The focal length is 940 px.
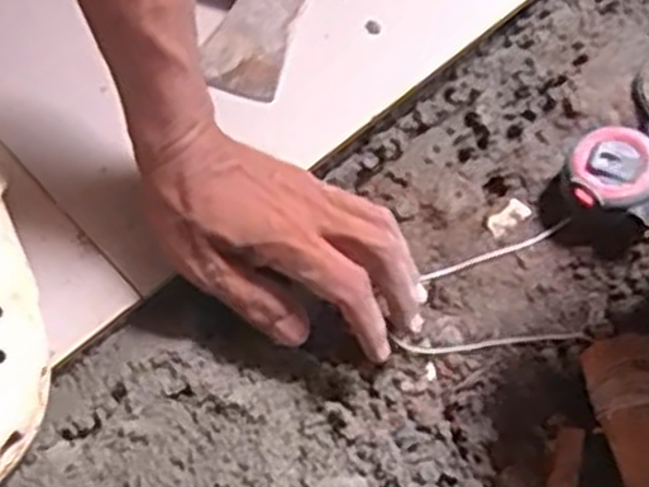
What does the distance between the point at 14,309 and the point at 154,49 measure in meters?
0.151

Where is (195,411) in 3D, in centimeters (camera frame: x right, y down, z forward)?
(-7.1, 9.4, 51.1)

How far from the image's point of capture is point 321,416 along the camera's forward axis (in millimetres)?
523

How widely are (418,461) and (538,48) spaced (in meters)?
0.296

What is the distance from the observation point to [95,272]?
1.757 ft

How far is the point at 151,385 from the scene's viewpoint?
51.4 cm

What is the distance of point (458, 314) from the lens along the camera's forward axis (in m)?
0.575

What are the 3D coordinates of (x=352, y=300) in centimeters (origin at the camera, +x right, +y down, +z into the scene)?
(1.5, 3.2, 49.7)

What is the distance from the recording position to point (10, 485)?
48.6cm

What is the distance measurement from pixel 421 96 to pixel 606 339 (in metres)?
0.194

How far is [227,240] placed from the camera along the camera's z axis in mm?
492

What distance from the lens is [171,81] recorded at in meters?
0.480

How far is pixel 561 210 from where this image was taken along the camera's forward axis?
0.609 m

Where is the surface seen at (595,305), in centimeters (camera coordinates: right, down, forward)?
(16.7, 4.0, 57.7)

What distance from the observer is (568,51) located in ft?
2.131
